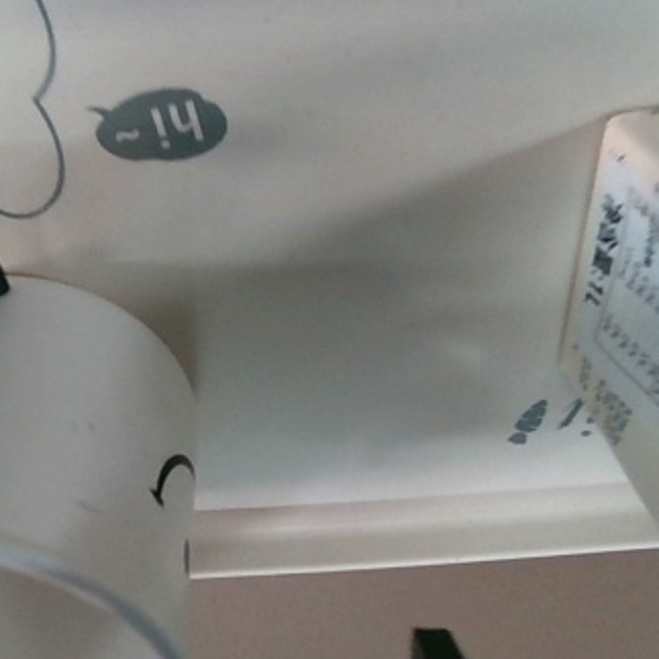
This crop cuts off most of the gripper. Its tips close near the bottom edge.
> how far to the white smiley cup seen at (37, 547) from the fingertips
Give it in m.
about 0.054 m
